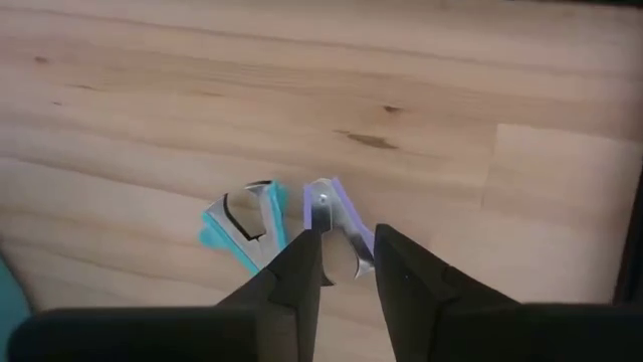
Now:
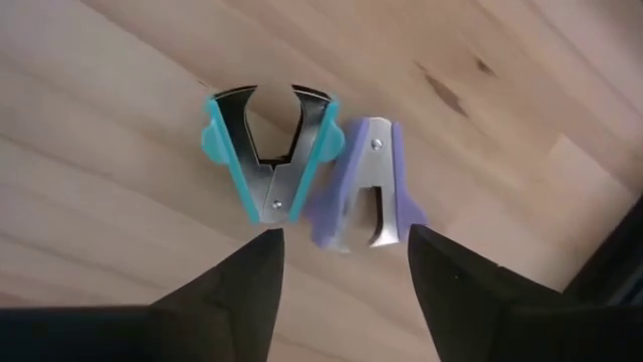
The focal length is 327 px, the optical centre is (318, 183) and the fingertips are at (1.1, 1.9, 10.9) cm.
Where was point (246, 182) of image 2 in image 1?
[247, 254]
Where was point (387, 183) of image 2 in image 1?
[345, 222]
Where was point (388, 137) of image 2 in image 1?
[331, 189]
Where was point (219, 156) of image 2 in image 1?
[216, 244]
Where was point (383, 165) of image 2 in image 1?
[335, 210]
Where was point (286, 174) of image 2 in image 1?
[267, 241]
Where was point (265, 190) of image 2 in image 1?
[259, 256]
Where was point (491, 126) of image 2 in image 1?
[424, 146]
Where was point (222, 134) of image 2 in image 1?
[216, 229]
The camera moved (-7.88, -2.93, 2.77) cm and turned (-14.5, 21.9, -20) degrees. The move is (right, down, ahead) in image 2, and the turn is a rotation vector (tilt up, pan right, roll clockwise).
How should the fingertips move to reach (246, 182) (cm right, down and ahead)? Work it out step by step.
In image 1: (247, 254)
Lens distortion: small
With the camera's turn undone = (247, 254) rotated by (14.5, -21.9, 20) degrees = (91, 118)
Disparity in x = 91 − 246 = -155 px
Pixels from centre = 91 − 318 = -227 px
Depth = (focal length × move right − pixels from centre × move ahead) ÷ disparity = (327 × (-7.88) − (-227) × 2.77) ÷ (-155) = (-2576.76 − (-628.79)) ÷ (-155) = -1947.97 ÷ (-155) = 12.6 cm
Right of the camera = (x − centre x) × depth ÷ focal length = (246 − 318) × 12.6 ÷ 327 = -2.8 cm
Down from the camera = (y − centre y) × depth ÷ focal length = (182 − 183) × 12.6 ÷ 327 = 0.0 cm
From the fingertips = (right, down, depth) − fingertips = (-2.8, 0.0, 12.6) − (1.1, 1.9, 10.9) = (-3.9, -1.9, 1.7) cm
Would closing now pinch that exact spot? no
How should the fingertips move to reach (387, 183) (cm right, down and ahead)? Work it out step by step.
In image 1: (345, 222)
Lens distortion: small
With the camera's turn undone = (345, 222) rotated by (14.5, -21.9, 20) degrees = (218, 124)
Disparity in x = 218 − 387 = -169 px
Pixels from centre = 218 − 318 = -100 px
Depth = (focal length × move right − pixels from centre × move ahead) ÷ disparity = (327 × (-7.88) − (-100) × 2.77) ÷ (-169) = (-2576.76 − (-277)) ÷ (-169) = -2299.76 ÷ (-169) = 13.6 cm
Right of the camera = (x − centre x) × depth ÷ focal length = (387 − 318) × 13.6 ÷ 327 = 2.9 cm
Down from the camera = (y − centre y) × depth ÷ focal length = (183 − 183) × 13.6 ÷ 327 = 0.0 cm
From the fingertips = (right, down, depth) − fingertips = (2.9, 0.0, 13.6) − (1.1, 1.9, 10.9) = (1.8, -1.9, 2.7) cm
Would closing now pinch that exact spot? no
